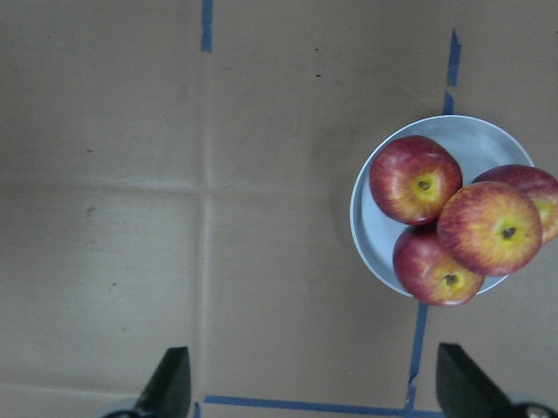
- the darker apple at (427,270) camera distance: 35.3 centimetres.
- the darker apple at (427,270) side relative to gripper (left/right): Right.
